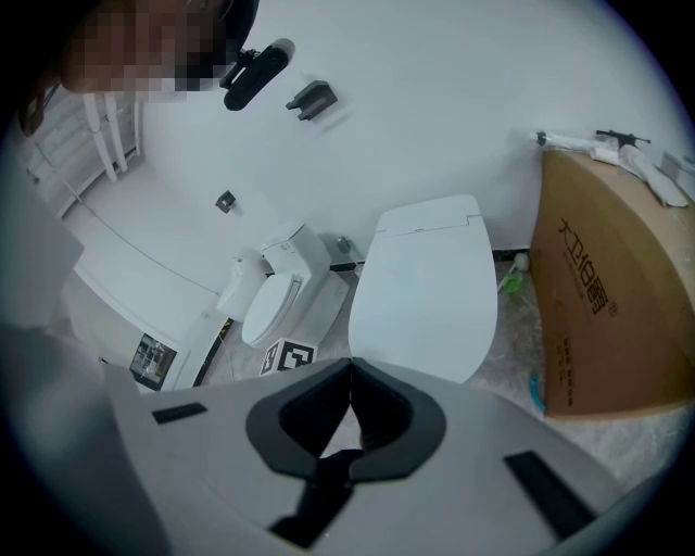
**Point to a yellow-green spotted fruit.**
No yellow-green spotted fruit in view, so I can't say.

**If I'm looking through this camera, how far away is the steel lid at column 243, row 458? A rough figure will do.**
The camera can't see the steel lid from here.

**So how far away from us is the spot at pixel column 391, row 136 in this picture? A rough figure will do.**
0.53 meters

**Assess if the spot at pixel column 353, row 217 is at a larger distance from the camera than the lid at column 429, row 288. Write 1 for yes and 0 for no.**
1

